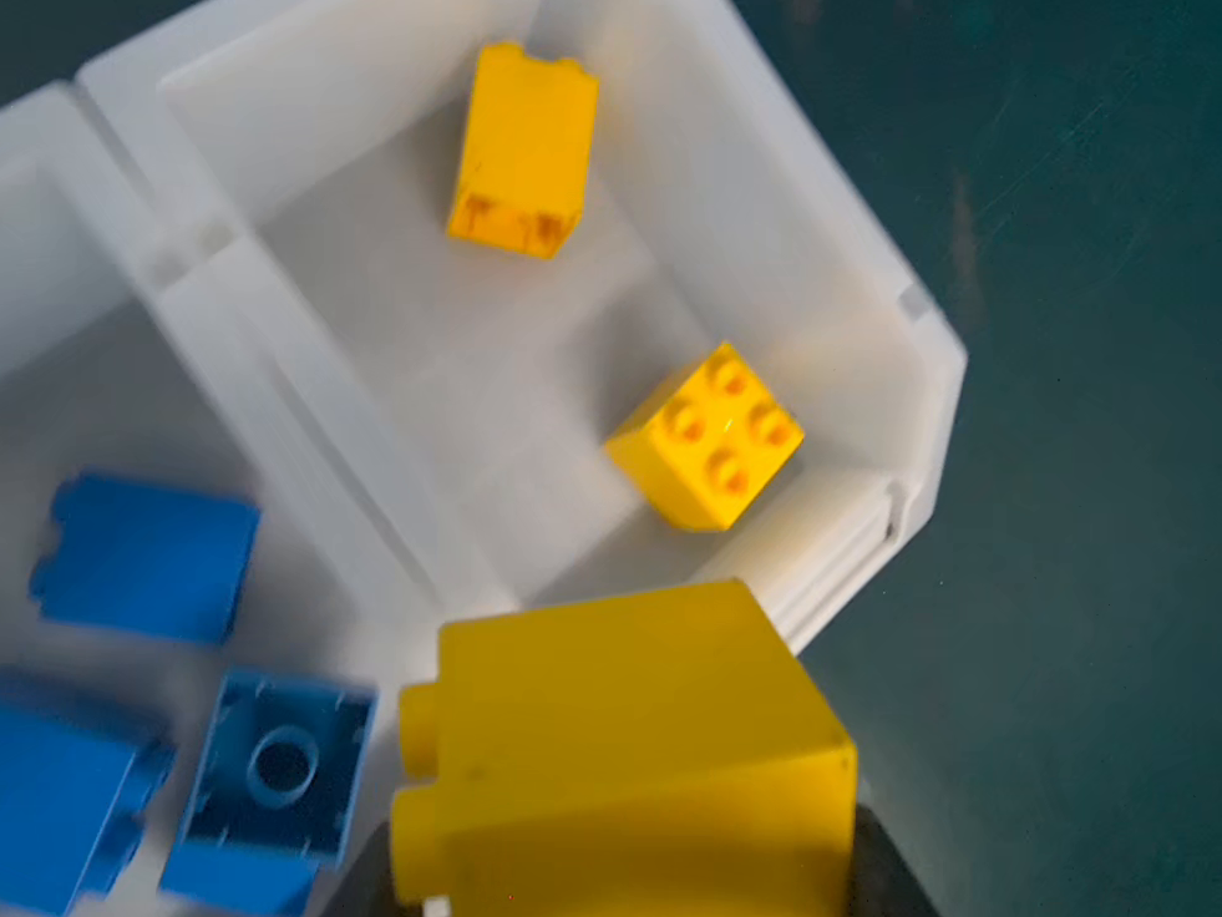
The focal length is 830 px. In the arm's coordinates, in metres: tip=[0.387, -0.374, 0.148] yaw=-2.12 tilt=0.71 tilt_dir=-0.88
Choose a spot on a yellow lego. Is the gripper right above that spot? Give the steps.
Yellow lego: at (629, 778)
Spot straight below the gripper: (613, 834)
Offset right in the image ≈ -0.003 m
Offset up in the image ≈ 0.011 m
Image right, in the arm's axes = (cos(yaw), sin(yaw)) = (cos(-2.12), sin(-2.12)) = (-0.522, -0.853)
Image up, in the arm's axes = (-sin(yaw), cos(yaw)) = (0.853, -0.522)
Move = offset right × image right + offset up × image up = -0.003 × (-0.522, -0.853) + 0.011 × (0.853, -0.522) = (0.011, -0.003) m
New position = tip + move = (0.387, -0.374) + (0.011, -0.003) = (0.398, -0.377) m
Distance to move = √(0.011² + (-0.003)²) = 0.011 m
Lined up (within 0.02 m)? 0.011 < 0.02, so yes
